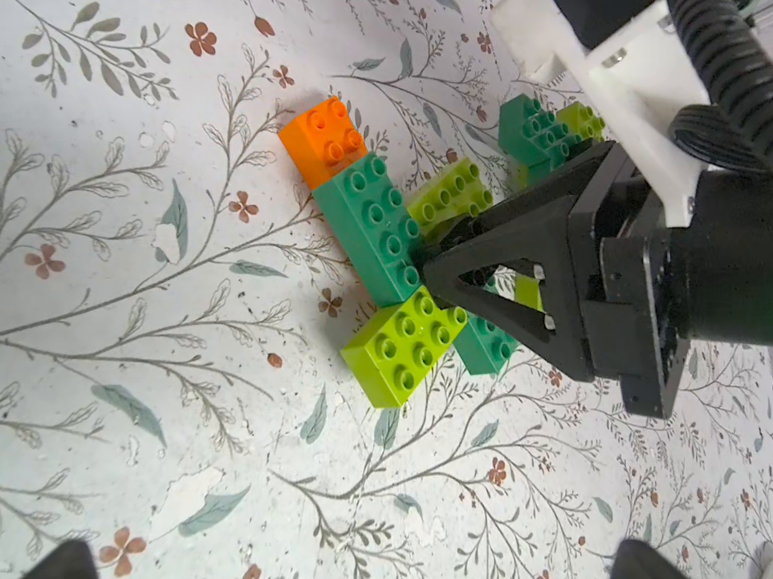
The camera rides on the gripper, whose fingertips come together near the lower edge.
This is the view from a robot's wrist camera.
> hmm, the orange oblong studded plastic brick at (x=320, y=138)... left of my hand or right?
left
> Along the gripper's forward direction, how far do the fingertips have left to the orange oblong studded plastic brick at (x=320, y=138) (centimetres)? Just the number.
18.2
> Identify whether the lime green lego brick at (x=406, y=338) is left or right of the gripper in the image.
right
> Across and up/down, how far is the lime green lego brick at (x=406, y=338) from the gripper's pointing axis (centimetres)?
2.0 right / 4.7 down
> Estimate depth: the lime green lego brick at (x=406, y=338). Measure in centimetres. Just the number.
23.6
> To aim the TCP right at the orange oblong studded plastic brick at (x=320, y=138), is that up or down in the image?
up
